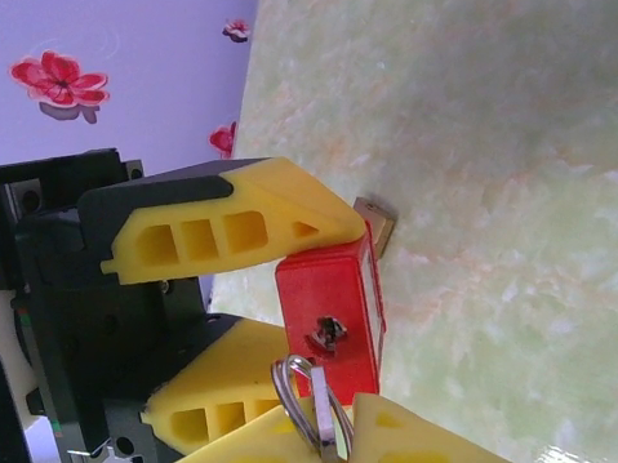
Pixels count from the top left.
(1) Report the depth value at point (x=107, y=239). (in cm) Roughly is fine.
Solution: 13 centimetres
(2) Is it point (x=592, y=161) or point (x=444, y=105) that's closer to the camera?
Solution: point (x=592, y=161)
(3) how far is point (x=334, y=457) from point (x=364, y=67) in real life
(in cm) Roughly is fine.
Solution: 45 centimetres
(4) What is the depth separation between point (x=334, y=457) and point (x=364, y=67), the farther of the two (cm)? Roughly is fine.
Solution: 40 centimetres
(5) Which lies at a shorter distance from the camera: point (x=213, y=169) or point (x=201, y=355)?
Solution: point (x=213, y=169)
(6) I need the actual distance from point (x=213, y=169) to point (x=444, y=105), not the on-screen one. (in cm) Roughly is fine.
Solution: 29 centimetres
